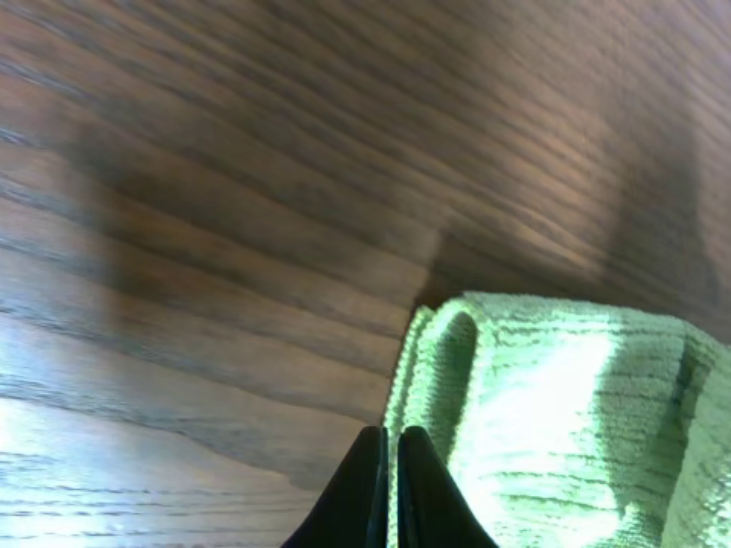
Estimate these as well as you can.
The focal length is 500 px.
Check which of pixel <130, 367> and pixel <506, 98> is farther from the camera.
Pixel <506, 98>.
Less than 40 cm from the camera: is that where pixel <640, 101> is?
Yes.
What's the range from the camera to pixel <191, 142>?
10.9 cm.
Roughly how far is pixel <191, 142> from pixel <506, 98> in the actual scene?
8.9 cm.
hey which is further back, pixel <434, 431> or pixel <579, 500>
Pixel <579, 500>.
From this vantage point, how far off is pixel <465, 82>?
13.6 cm.
